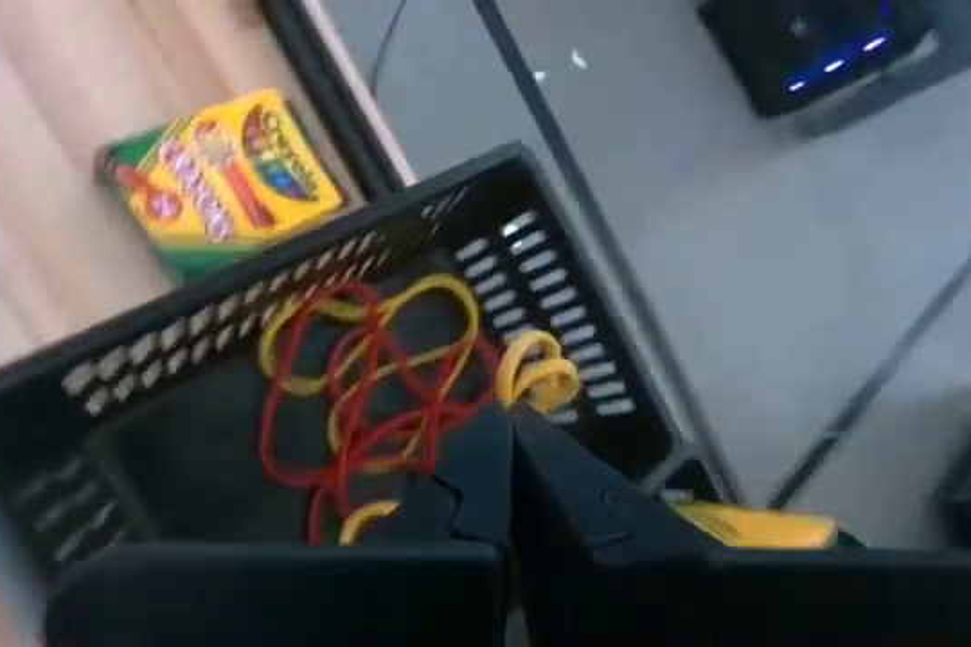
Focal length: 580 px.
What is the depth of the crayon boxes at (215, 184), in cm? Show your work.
True span ~ 9.6 cm
Edge pixels: (135, 218), (310, 144)
Apparent span = sqrt((310 - 135)**2 + (218 - 144)**2) = 190 px
Depth = focal length * true span / apparent span = 580 * 9.6 / 190 = 29.3 cm
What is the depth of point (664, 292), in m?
1.653
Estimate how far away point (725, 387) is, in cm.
170.6
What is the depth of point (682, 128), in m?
1.825
